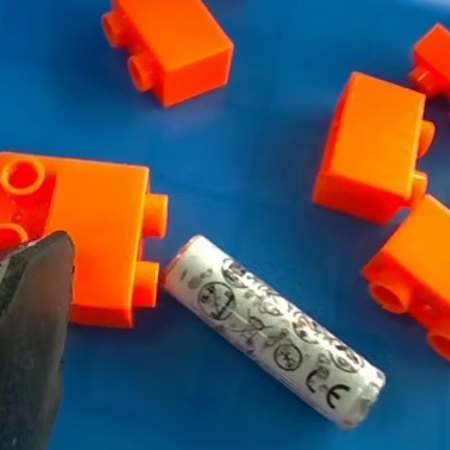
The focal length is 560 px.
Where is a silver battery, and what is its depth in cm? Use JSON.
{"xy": [238, 305], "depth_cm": 11.0}
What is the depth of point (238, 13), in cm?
16.3
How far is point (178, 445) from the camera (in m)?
0.108
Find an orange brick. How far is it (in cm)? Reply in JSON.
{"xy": [378, 137], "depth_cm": 12.9}
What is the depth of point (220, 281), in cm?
11.1
